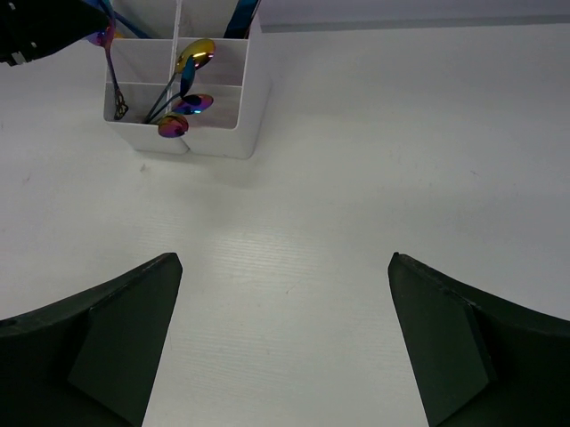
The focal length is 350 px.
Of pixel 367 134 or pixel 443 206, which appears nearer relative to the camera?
pixel 443 206

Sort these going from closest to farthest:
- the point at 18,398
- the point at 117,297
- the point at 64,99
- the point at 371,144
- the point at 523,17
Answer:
the point at 18,398, the point at 117,297, the point at 371,144, the point at 523,17, the point at 64,99

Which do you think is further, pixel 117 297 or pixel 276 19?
pixel 276 19

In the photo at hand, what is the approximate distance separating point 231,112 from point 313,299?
25.9 centimetres

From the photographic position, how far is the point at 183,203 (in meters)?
0.467

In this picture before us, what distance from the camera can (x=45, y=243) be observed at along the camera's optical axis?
1.573 ft

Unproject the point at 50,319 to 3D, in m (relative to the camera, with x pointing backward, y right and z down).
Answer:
(-0.078, -0.052, 0.024)

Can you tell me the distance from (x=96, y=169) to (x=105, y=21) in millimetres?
250

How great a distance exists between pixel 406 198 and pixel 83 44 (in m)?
0.617

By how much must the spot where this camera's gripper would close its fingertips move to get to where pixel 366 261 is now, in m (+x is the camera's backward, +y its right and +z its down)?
(-0.251, 0.096, 0.035)

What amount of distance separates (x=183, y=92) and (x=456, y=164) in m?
0.330

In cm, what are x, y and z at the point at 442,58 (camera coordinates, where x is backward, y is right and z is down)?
(-48.6, 22.4, -21.5)

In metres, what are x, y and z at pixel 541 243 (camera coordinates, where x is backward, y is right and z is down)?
(-0.376, 0.281, 0.034)

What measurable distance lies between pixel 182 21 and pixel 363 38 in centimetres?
26.3

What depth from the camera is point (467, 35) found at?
49.4 cm

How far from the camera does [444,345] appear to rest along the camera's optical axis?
0.096 meters

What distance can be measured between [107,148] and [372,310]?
0.439 m

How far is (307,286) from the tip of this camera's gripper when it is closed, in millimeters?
261

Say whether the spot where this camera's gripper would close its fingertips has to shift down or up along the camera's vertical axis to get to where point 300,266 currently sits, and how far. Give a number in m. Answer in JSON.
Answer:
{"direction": "down", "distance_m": 0.043}

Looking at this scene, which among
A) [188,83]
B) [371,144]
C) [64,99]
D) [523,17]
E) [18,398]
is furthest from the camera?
[64,99]

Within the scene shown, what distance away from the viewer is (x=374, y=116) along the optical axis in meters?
0.469

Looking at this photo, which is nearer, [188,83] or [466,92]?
[188,83]

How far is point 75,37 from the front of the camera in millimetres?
306

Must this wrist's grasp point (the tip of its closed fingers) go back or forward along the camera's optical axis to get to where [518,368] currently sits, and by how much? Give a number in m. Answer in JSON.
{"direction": "back", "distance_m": 0.084}

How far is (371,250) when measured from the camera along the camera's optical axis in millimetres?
404

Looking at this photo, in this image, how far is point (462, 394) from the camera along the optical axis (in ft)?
0.284

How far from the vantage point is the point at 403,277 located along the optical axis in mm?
130
